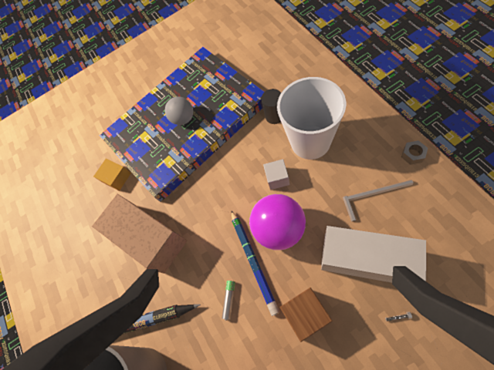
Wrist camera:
What distance lies between the block at pixel (306, 314) and the tips of the gripper? No need to be exact.

Around 22 centimetres

does the spot at (151, 211) fall within 61 centimetres of gripper tips

Yes

How far left/right must the TCP travel to sit in line with the battery? No need to be exact.

Left: 4 centimetres

What planar move lines the claw up with the cube at pixel (276, 174), no forward motion? No need to be exact.

Right: 2 centimetres, up: 1 centimetre

If the end effector should aim straight at the spot at (321, 60), what in-plane move is needed? No need to be exact.

Right: 10 centimetres, up: 18 centimetres

